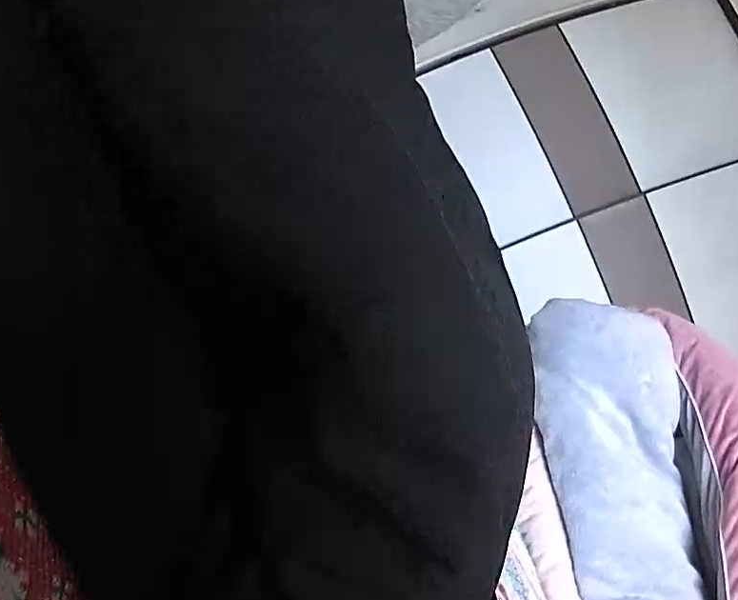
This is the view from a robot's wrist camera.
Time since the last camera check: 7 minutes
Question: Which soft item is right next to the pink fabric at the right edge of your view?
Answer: A fluffy pale blue item is next to the pink fabric.

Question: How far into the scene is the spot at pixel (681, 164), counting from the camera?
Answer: about 2031 mm

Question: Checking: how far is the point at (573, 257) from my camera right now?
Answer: about 2155 mm

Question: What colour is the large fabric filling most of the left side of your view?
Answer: Black

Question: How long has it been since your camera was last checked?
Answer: It has been 7 minutes since the last camera check.

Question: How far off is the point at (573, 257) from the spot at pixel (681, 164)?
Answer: about 592 mm

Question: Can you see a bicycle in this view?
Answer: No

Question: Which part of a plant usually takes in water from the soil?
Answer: The roots

